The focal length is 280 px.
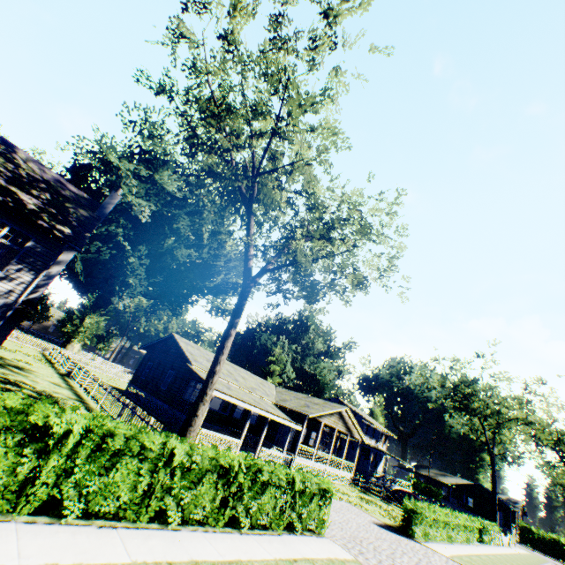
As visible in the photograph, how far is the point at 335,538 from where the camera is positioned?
11.2 meters

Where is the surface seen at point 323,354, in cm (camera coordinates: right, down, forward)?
(1020, 1788, 7019)

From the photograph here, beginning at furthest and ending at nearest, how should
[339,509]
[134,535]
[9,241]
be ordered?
[339,509] → [9,241] → [134,535]

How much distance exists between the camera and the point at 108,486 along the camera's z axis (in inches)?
232

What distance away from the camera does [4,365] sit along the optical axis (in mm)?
18344

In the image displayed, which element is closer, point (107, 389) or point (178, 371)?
point (107, 389)

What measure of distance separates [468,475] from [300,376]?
58.5 metres

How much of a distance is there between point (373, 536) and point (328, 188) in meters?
18.3

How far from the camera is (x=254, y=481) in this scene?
875 centimetres

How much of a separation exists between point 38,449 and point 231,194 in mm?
14792

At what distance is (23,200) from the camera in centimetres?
1336

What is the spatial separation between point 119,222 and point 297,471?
39701 millimetres

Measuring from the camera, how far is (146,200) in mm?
42000

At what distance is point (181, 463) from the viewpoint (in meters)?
7.12

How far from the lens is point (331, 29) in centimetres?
1092

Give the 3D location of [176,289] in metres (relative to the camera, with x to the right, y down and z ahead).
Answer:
(-19.99, 1.24, 53.09)

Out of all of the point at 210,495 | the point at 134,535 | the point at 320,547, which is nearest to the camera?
the point at 134,535

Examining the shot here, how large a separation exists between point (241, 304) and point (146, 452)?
7.89 meters

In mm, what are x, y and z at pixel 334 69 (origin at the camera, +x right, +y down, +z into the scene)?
(2010, -8296, 10992)

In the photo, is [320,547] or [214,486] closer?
[214,486]

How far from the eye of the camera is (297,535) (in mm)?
9477

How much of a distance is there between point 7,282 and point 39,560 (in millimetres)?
12363

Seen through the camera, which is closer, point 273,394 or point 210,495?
point 210,495
